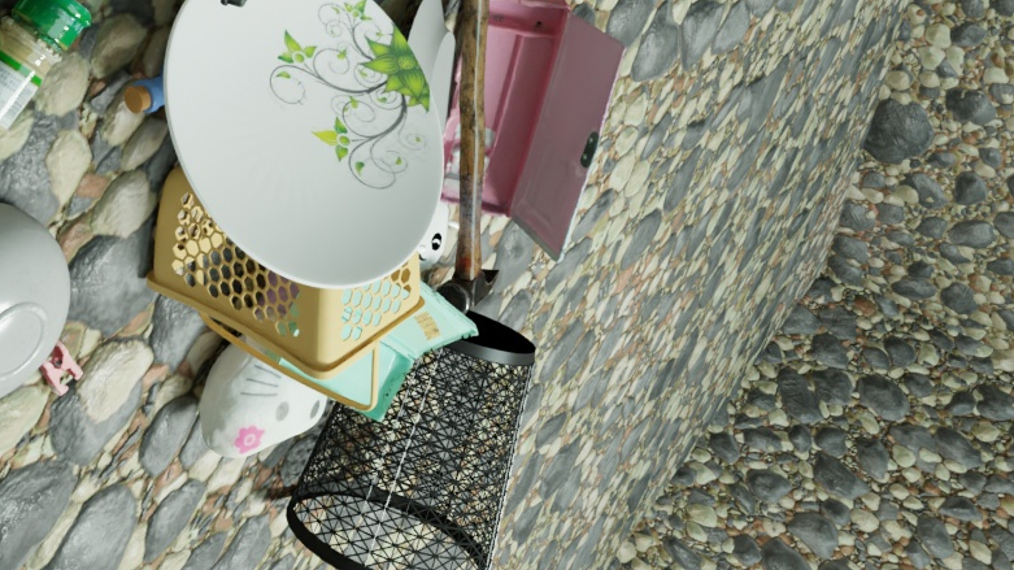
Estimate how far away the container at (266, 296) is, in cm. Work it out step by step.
Endpoints: (157, 210), (418, 310)
True size ≈ 20.9 cm
Apparent size = √((418 − 157)² + (310 − 210)²) = 280 px
Focal length ≈ 1190 px
Distance from the camera = focal length × true size ÷ apparent size = 1190 × 20.9 ÷ 280 = 88.8 cm
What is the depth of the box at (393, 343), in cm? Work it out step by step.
Endpoints: (270, 363), (476, 330)
True size ≈ 17.6 cm
Apparent size = √((476 − 270)² + (363 − 330)²) = 209 px
Distance from the camera = focal length × true size ÷ apparent size = 1190 × 17.6 ÷ 209 = 100.2 cm
